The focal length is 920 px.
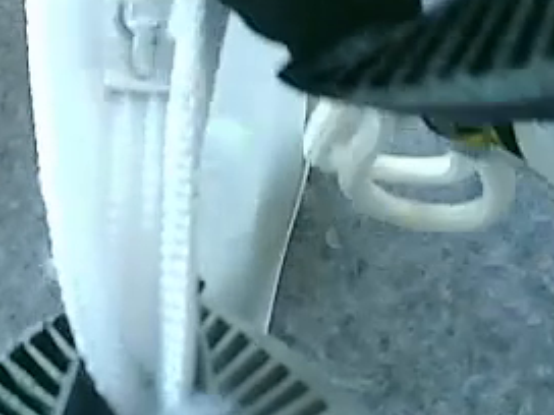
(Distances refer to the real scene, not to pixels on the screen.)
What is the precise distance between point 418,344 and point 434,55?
0.674ft

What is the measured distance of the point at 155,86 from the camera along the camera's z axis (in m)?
0.110

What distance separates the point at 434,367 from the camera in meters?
0.288

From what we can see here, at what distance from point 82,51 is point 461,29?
0.136 feet

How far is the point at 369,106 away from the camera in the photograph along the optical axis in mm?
106

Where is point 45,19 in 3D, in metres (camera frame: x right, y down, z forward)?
(-0.026, -0.021, 0.101)

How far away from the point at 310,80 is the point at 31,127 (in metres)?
0.295

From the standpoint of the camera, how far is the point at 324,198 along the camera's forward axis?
321 millimetres

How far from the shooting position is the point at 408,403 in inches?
11.29

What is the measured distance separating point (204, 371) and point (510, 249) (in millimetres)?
198

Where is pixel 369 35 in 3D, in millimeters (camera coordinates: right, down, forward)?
(10, -20, 106)

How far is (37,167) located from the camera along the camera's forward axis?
1.226ft

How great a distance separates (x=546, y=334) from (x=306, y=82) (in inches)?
7.59

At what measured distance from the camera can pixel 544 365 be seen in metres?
0.278

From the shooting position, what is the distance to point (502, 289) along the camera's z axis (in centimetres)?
29.1

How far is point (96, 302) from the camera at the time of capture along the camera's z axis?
108 mm

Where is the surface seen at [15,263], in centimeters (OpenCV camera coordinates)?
(-10.4, 2.3, 35.8)
